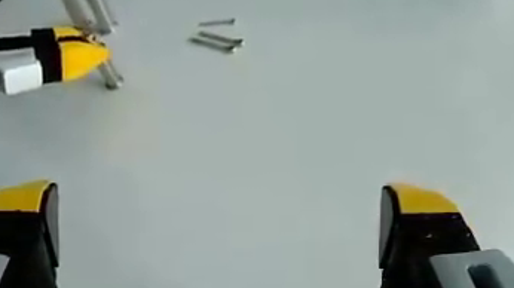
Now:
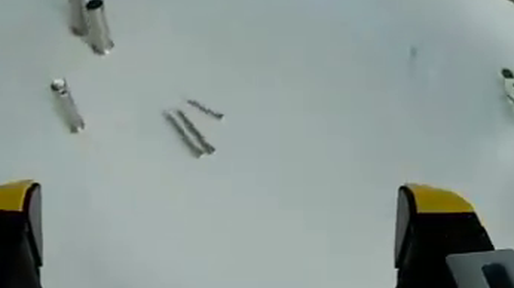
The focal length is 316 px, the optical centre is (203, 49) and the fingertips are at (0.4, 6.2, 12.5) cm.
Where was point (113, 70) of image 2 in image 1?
[127, 35]
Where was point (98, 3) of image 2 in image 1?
out of view
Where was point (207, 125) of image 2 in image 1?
[227, 30]
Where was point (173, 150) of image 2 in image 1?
[208, 58]
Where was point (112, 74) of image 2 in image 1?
[128, 38]
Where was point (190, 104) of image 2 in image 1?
[205, 25]
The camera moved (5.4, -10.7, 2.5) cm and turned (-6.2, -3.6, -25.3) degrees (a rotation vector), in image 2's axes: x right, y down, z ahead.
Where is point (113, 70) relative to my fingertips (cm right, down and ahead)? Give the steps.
In image 1: (127, 35)
Lens distortion: small
With the camera's turn undone = (127, 35) rotated by (6.2, 3.6, 25.3) degrees = (167, -25)
Parallax in y = -25 − 70 = -95 px
Pixels from centre = -25 − 49 = -74 px
Depth = (focal length × move down − pixels from centre × move ahead) ÷ parallax = (316 × (-10.7) − (-74) × 2.5) ÷ (-95) = (-3381.2 − (-185)) ÷ (-95) = -3196.2 ÷ (-95) = 33.6 cm
Right of the camera ≈ -9.9 cm
Down from the camera ≈ 2.3 cm
From the fingertips = (right, down, depth) − fingertips = (-9.9, 2.3, 33.6) − (0.4, 6.2, 12.5) = (-10.3, -3.9, 21.1) cm
Would the fingertips close on that exact spot? no
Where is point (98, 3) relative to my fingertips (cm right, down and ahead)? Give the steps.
In image 1: out of view, so can't triangulate
Depth by eye ≈ 30.6 cm
Right of the camera ≈ -10.6 cm
Down from the camera ≈ -4.7 cm
From the fingertips = (right, down, depth) − fingertips = (-10.6, -4.7, 30.6) − (0.4, 6.2, 12.5) = (-11.0, -10.9, 18.1) cm
Would the fingertips close on that exact spot? no
